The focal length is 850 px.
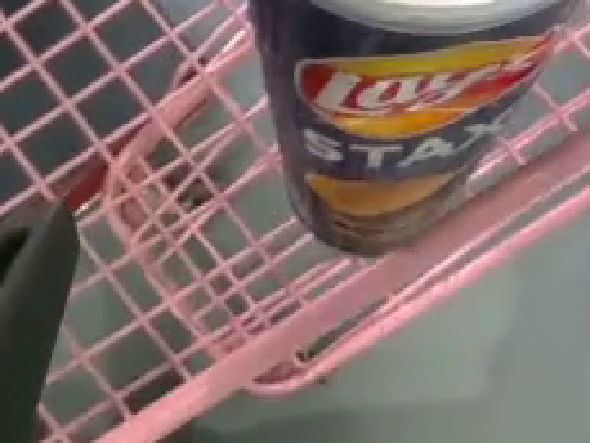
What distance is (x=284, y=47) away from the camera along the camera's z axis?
0.510ft

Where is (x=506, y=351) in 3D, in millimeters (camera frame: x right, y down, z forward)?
(235, 146, 925)

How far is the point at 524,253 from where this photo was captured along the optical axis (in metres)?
0.93

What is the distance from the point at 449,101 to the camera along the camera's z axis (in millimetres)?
167

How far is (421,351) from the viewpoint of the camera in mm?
939

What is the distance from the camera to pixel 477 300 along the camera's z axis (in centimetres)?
93.5

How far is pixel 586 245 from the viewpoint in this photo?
3.041 feet

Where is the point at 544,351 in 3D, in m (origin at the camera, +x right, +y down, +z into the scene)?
(0.277, 0.146, 0.920)

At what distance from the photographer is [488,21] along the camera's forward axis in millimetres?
127

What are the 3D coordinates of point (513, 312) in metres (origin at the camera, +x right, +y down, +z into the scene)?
(0.244, 0.104, 0.929)

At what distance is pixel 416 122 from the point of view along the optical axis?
176 mm

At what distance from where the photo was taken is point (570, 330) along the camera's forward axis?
919 millimetres
